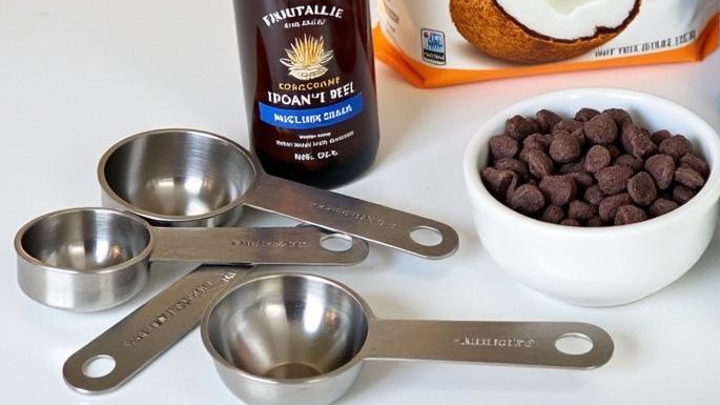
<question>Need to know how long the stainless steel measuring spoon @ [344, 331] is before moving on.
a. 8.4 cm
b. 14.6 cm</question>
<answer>b.</answer>
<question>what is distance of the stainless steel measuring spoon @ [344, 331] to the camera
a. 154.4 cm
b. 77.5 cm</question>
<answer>b.</answer>
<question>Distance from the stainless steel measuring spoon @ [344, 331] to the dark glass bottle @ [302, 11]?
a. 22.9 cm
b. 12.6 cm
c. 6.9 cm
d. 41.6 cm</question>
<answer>b.</answer>
